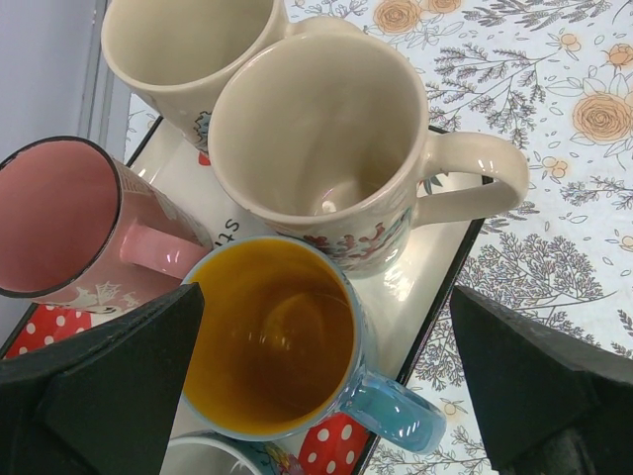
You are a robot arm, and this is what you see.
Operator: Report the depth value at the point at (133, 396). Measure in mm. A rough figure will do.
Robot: Looks like 99 mm.
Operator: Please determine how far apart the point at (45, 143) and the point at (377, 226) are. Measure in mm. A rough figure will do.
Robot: ~178 mm
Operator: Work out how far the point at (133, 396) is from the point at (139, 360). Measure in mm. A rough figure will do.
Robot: approx 8 mm
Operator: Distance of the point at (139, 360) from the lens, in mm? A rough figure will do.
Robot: About 102 mm.
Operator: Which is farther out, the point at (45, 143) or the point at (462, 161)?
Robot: The point at (45, 143).
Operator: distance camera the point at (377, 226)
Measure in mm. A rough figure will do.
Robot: The point at (377, 226) sits about 186 mm away.
